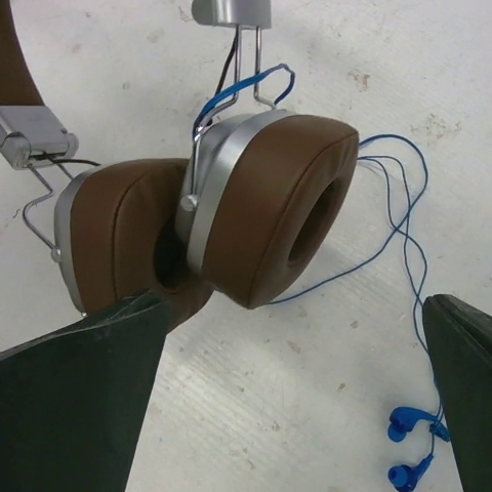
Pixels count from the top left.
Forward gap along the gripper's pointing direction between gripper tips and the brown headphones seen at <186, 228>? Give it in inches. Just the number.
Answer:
1.2
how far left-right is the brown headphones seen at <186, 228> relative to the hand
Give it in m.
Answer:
left 0.041
